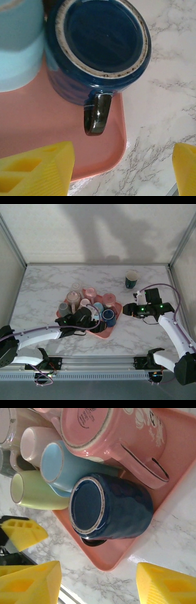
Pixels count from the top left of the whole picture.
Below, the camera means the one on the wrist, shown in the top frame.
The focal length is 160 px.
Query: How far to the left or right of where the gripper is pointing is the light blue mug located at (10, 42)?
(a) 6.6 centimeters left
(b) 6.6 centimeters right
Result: a
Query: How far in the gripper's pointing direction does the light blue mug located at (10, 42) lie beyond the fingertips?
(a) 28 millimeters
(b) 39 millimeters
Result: a
